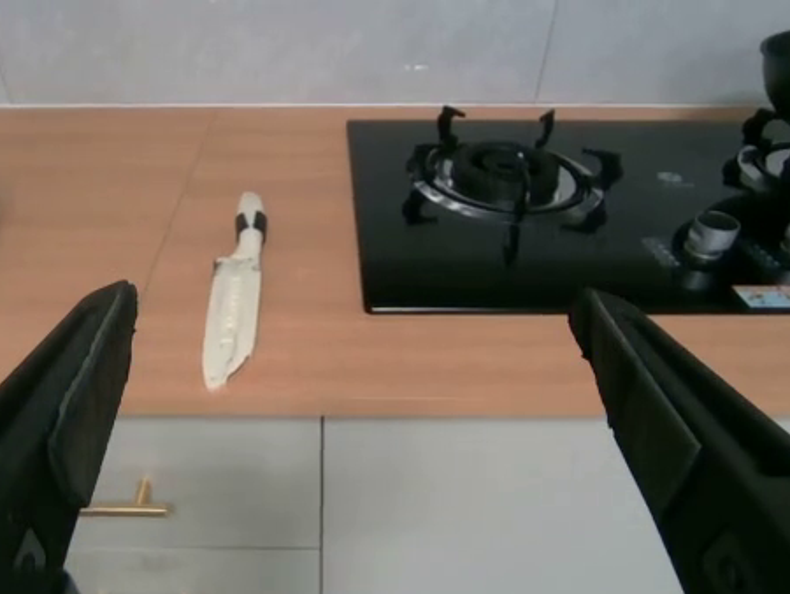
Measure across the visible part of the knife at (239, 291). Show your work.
True size ≈ 4.7 cm
Edges: (210, 288), (261, 294)
Apparent size = √((261 − 210)² + (294 − 288)²) = 51 px
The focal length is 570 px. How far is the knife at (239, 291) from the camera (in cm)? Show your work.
Depth = focal length × true size / apparent size = 570 × 4.7 / 51 = 52.5 cm
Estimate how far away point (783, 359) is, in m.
0.473
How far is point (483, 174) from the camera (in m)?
0.671
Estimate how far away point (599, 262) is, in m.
0.575
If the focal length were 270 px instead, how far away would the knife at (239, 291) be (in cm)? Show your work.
Depth = focal length × true size / apparent size = 270 × 4.7 / 51 = 24.9 cm
